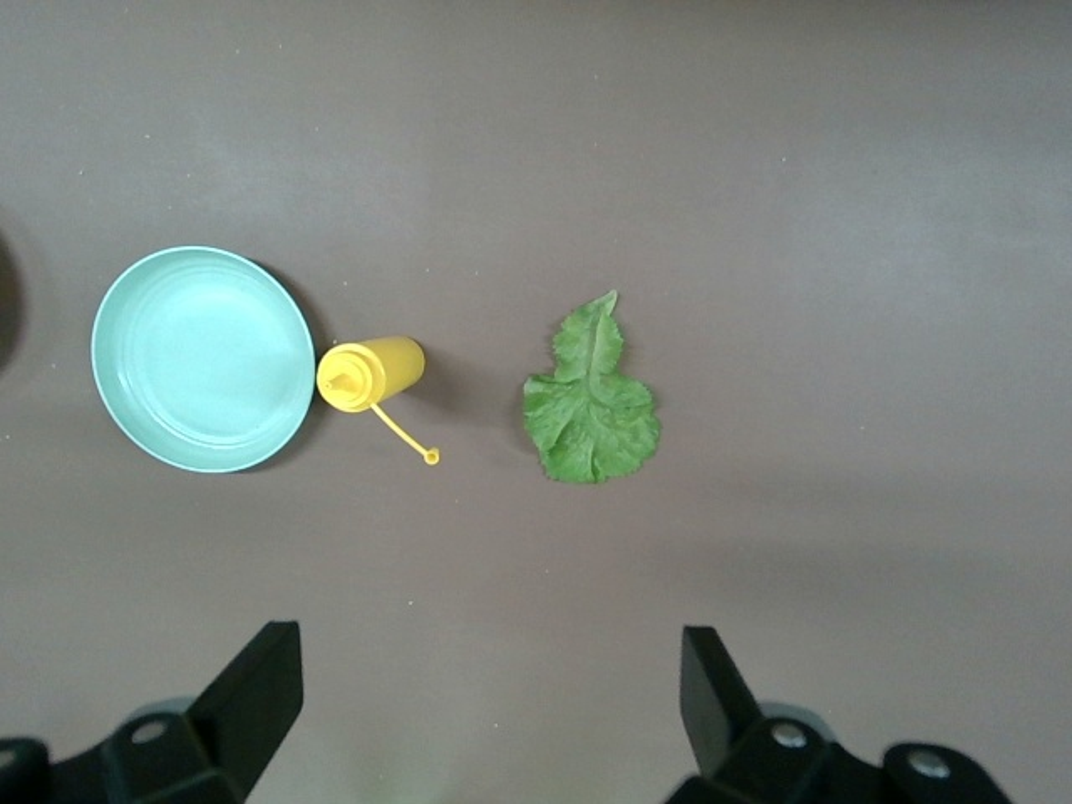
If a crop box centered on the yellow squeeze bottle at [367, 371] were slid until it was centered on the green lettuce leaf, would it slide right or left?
right
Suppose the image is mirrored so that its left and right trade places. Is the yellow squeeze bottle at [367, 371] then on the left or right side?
right
